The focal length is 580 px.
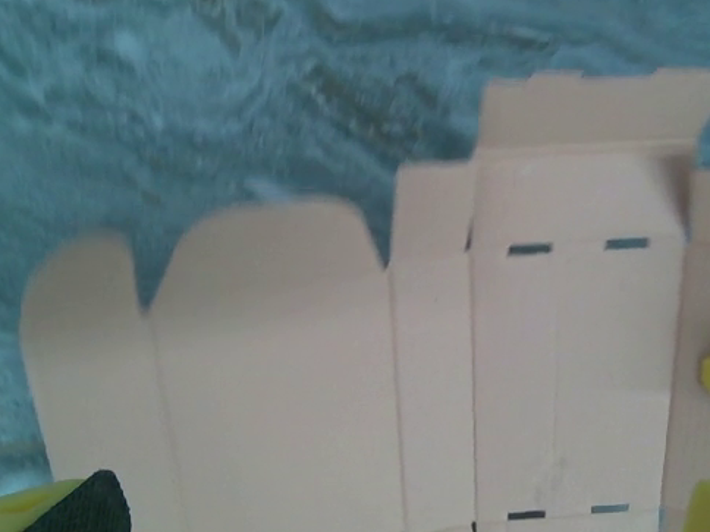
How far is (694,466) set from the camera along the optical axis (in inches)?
10.74

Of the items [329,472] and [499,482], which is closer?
[329,472]

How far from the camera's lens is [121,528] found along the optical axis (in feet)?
0.31

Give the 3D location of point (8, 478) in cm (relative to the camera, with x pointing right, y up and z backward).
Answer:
(-14.4, -8.8, -24.2)

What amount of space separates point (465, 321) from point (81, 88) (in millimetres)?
229

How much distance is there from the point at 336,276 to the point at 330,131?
0.445ft

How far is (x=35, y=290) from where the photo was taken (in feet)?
0.85

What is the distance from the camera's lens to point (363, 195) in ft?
1.15

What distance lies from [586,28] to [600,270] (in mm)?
316

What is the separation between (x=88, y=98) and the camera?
12.14 inches

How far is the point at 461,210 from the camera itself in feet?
0.81

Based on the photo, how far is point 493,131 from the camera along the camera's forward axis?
235mm

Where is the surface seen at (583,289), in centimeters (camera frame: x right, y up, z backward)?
(10.7, -1.1, -26.2)

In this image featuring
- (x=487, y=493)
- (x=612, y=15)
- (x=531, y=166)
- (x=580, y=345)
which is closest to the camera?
(x=531, y=166)

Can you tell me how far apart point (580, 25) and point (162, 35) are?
1.125 ft

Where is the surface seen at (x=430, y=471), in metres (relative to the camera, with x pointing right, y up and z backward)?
(0.038, -0.104, -0.284)

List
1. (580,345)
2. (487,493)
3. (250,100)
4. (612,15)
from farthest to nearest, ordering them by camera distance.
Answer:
1. (612,15)
2. (250,100)
3. (487,493)
4. (580,345)

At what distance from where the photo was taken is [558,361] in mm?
272

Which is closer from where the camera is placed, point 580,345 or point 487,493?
point 580,345

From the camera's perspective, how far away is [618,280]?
261mm

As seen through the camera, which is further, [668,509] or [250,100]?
[250,100]

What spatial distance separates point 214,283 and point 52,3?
0.634 ft

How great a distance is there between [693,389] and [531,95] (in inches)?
6.50
